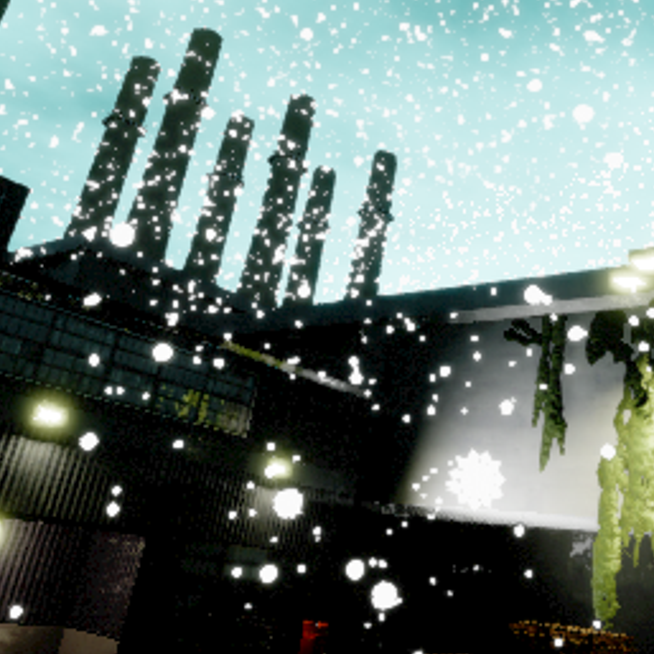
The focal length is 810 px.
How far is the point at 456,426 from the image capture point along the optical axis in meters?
22.9

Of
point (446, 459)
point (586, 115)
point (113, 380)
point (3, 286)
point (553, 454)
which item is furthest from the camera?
point (446, 459)

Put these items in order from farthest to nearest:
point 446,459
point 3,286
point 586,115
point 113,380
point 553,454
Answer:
point 446,459 > point 553,454 > point 113,380 > point 3,286 > point 586,115

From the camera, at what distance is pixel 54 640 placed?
64.6 feet

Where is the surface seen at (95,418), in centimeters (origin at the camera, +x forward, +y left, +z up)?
(1815, 448, -166)

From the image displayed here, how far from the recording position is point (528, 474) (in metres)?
20.9

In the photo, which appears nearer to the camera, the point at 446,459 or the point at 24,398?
the point at 24,398

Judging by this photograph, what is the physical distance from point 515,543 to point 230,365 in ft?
35.0

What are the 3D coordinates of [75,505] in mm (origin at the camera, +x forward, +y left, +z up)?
(17841, 4672, -3248)

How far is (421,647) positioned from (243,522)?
7.77 metres

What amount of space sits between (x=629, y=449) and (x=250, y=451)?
352 inches

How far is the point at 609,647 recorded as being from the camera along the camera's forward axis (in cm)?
1649

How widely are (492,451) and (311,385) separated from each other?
5.03 metres

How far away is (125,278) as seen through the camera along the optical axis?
42.8 m

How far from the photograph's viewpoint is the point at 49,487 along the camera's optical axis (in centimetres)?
1750

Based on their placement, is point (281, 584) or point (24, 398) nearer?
point (24, 398)

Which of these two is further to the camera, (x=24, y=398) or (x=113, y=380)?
(x=113, y=380)

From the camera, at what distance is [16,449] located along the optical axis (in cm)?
1706

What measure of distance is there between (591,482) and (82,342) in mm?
11832

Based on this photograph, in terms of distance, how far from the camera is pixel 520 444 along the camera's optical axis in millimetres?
21285

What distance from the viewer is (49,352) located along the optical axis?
1765 centimetres

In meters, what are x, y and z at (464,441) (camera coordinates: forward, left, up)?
(22.57, -3.86, -2.97)

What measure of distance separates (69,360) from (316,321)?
33.2ft
